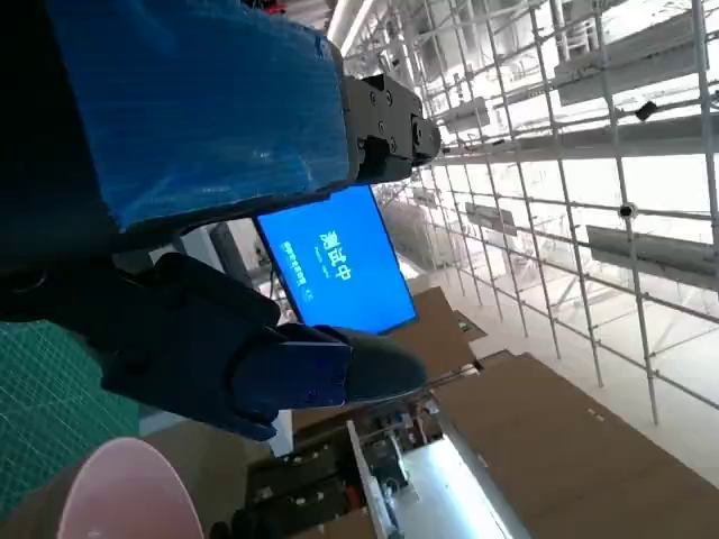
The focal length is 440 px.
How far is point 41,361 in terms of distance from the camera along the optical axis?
15.40 inches

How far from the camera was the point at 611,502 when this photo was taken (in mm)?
2143

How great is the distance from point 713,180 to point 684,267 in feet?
2.315

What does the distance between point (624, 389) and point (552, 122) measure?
6.646ft

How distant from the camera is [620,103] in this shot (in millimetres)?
2656

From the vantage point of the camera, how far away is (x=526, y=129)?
356.4 cm

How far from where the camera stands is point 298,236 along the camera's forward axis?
1240mm

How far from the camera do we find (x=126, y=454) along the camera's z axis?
0.995 feet

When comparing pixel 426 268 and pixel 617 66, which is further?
pixel 426 268

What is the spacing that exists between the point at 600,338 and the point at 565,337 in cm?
34.9

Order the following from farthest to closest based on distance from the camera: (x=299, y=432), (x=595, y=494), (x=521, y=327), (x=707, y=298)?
(x=521, y=327)
(x=299, y=432)
(x=707, y=298)
(x=595, y=494)

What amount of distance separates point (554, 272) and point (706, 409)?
156.6cm

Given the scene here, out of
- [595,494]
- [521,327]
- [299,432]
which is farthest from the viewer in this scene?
[521,327]

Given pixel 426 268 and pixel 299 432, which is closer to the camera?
pixel 299 432

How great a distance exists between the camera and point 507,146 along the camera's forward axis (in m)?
3.863

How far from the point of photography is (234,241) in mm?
1230

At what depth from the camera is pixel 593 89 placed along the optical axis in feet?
9.092

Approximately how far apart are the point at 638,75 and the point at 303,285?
2376 mm

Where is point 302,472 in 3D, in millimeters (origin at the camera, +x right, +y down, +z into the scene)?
(-380, 1373, 3014)

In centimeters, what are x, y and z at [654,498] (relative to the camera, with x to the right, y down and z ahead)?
(143.3, 109.2, 210.9)

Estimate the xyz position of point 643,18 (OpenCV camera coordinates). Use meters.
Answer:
(1.554, -1.385, 2.379)

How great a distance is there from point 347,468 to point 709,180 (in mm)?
2692

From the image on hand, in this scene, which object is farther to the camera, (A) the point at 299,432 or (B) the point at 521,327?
(B) the point at 521,327
